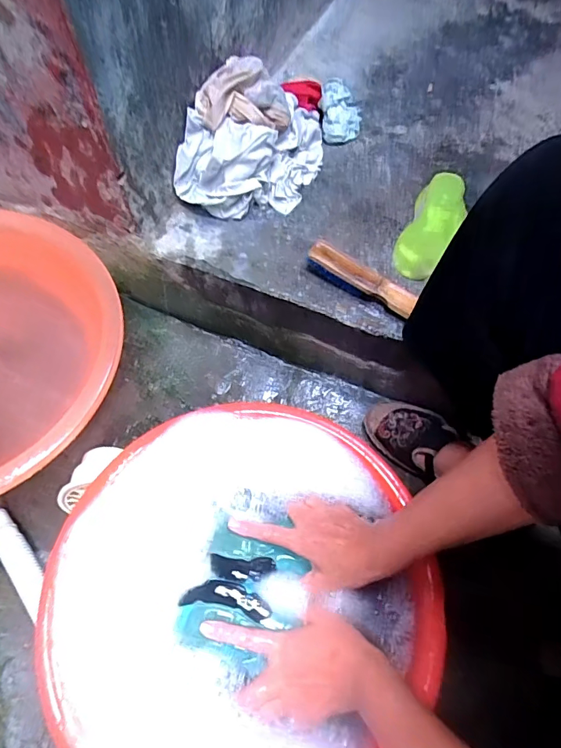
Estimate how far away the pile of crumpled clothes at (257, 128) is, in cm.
72.1
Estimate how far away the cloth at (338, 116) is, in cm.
83.3
